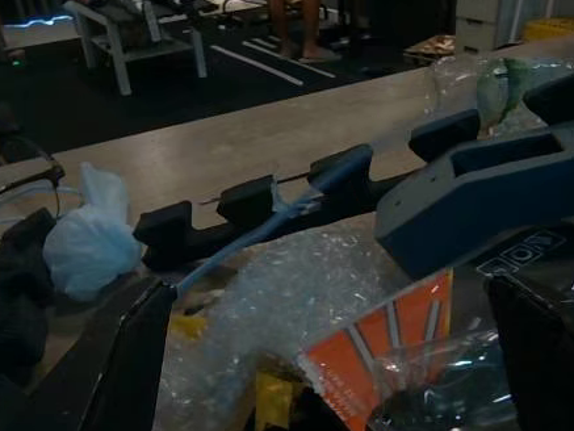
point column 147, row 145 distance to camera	52 centimeters
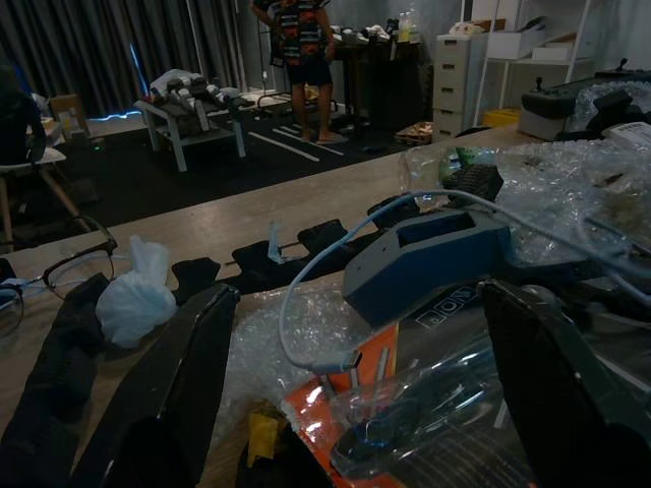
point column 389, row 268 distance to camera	23 centimeters
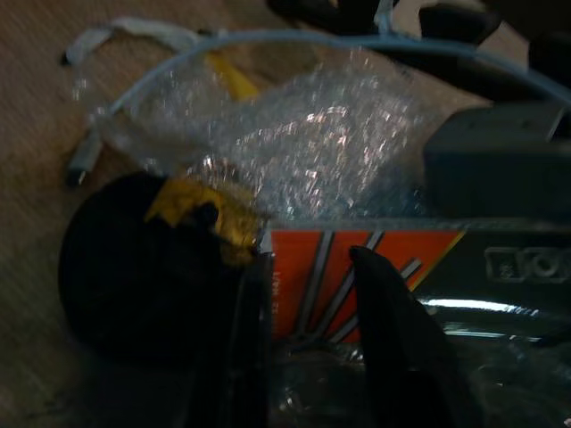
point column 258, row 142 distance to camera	12 centimeters
